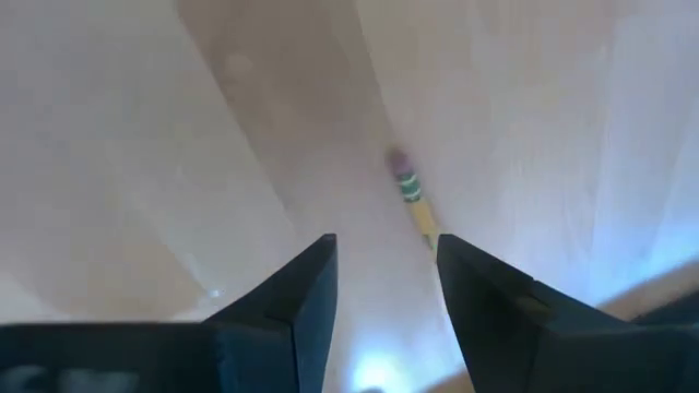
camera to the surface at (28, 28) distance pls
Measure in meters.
around 0.085 meters
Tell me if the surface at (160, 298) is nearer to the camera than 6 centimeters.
no
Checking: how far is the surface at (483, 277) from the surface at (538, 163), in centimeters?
around 9.9 centimeters
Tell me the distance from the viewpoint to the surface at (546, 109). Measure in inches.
around 5.6 inches
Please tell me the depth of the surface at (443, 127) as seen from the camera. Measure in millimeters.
around 132 millimeters
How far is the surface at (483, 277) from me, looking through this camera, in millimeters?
around 78 millimeters
